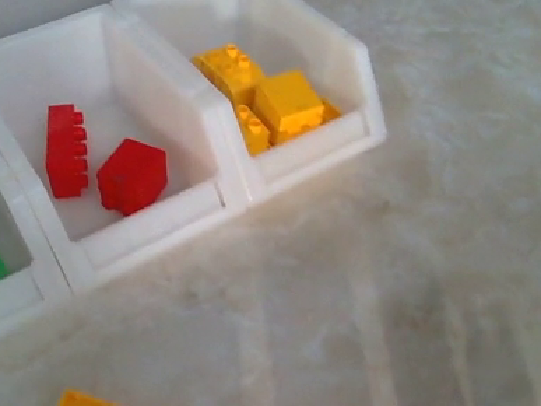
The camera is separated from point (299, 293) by 347 mm.
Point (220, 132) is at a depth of 335 mm.
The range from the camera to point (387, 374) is 317 mm.
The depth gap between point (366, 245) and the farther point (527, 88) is 125 mm.
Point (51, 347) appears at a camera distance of 304 mm.
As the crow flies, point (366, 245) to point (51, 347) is 212 mm.
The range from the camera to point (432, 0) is 584 mm.
